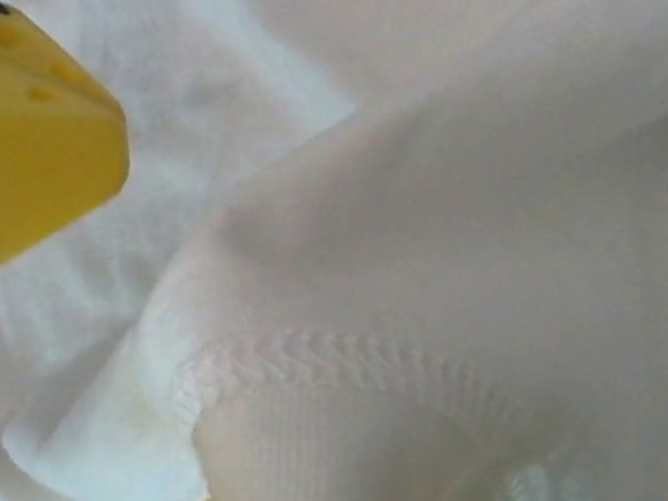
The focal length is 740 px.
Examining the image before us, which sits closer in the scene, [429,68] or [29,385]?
[429,68]

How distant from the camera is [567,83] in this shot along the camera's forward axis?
0.534 feet

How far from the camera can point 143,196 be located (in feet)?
0.853

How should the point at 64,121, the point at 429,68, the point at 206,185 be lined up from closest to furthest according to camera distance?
the point at 64,121 → the point at 429,68 → the point at 206,185

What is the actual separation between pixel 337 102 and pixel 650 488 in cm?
13.5

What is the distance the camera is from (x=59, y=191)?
117mm

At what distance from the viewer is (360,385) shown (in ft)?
0.238

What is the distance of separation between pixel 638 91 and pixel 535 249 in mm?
40

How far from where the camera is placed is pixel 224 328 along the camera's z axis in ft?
0.252

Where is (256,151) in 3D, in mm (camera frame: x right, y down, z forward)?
(-25, -32, 239)

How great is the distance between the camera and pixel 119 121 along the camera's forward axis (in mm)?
122

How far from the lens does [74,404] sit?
0.791 ft

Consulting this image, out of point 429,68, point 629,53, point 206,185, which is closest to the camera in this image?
point 629,53

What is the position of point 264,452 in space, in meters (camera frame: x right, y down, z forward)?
(-0.007, 0.019, 0.068)

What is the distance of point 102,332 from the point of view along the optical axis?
0.251m

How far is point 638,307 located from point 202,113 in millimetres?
157

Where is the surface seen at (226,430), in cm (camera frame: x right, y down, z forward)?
(-1.0, 1.8, 7.1)

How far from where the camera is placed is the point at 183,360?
0.076 metres

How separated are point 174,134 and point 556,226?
14.4cm

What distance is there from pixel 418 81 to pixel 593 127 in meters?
0.060

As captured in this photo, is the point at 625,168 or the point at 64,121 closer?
the point at 64,121

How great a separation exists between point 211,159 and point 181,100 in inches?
1.24
